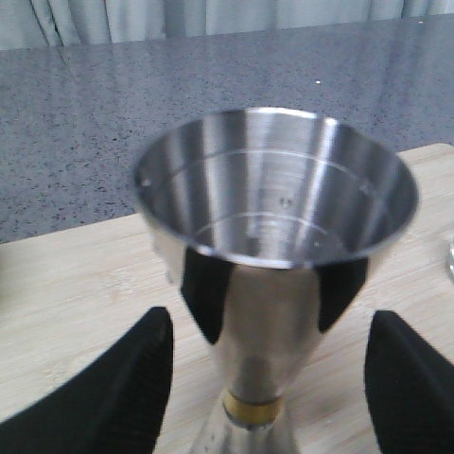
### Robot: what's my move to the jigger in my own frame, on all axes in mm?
1 millimetre to the right / 37 millimetres up / 4 millimetres back

